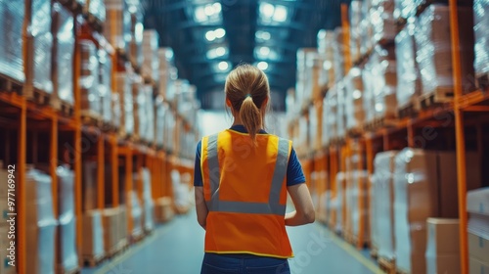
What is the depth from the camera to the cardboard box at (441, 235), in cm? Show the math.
Opposite edges: (443, 218), (443, 253)
True span parallel to the image plane ≈ 29.7 cm
Span in pixels = 253 - 218 = 35 px
Focal length ≈ 540 px
Distance = focal length · true span / span in pixels = 540 · 29.7 / 35 = 458.2 cm
